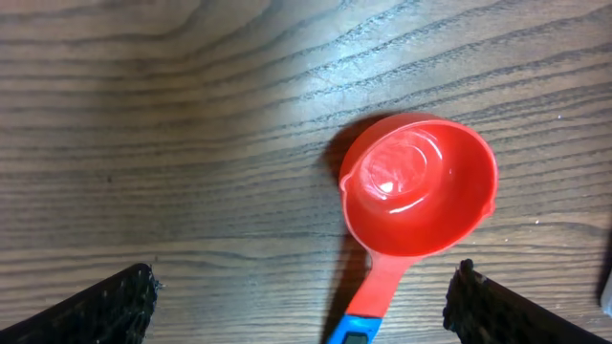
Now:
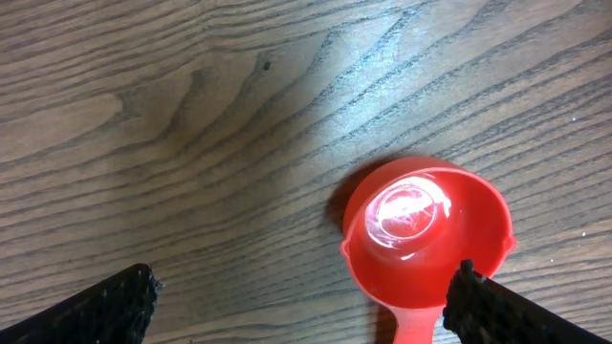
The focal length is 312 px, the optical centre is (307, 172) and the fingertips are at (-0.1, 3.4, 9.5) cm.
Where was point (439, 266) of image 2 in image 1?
[421, 223]
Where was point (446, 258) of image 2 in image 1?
[428, 217]
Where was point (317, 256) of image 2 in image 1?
[305, 195]
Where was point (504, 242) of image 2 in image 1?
[484, 207]
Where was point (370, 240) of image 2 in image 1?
[361, 189]
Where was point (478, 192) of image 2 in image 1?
[474, 153]
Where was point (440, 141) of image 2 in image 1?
[444, 109]
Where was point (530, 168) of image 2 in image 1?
[512, 153]
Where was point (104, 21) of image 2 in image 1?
out of view
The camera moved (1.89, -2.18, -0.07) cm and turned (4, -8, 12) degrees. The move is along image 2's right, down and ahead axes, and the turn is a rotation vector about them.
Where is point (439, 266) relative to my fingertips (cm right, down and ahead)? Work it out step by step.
Same point in image 1: (421, 223)
Lens distortion: small
With the camera's turn undone = (421, 223) rotated by (-4, 8, -12) degrees = (486, 218)
Disparity in y = 218 − 266 = -48 px
Pixels from centre = 218 − 172 = 46 px
Depth = (focal length × move down − pixels from centre × move ahead) / disparity = (312 × (-2.18) − 46 × (-0.07)) / (-48) = (-680.16 − (-3.22)) / (-48) = -676.94 / (-48) = 14.1 cm
Right of the camera = (x − centre x) × depth / focal length = (439 − 307) × 14.1 / 312 = 6.0 cm
Down from the camera = (y − centre y) × depth / focal length = (266 − 172) × 14.1 / 312 = 4.2 cm
Offset = (right, down, depth) − fingertips = (6.0, 4.2, 14.1) − (-0.1, 3.4, 9.5) = (6.1, 0.8, 4.6) cm
If I closed now, would that point be between the fingertips? no
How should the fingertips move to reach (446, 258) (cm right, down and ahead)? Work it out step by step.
Same point in image 1: (428, 217)
Lens distortion: small
With the camera's turn undone = (428, 217) rotated by (-4, 8, -12) degrees = (493, 210)
Disparity in y = 210 − 258 = -48 px
Pixels from centre = 210 − 172 = 38 px
Depth = (focal length × move down − pixels from centre × move ahead) / disparity = (312 × (-2.18) − 38 × (-0.07)) / (-48) = (-680.16 − (-2.66)) / (-48) = -677.5 / (-48) = 14.1 cm
Right of the camera = (x − centre x) × depth / focal length = (446 − 307) × 14.1 / 312 = 6.3 cm
Down from the camera = (y − centre y) × depth / focal length = (258 − 172) × 14.1 / 312 = 3.9 cm
Offset = (right, down, depth) − fingertips = (6.3, 3.9, 14.1) − (-0.1, 3.4, 9.5) = (6.4, 0.5, 4.6) cm
If I closed now, would that point be between the fingertips? no
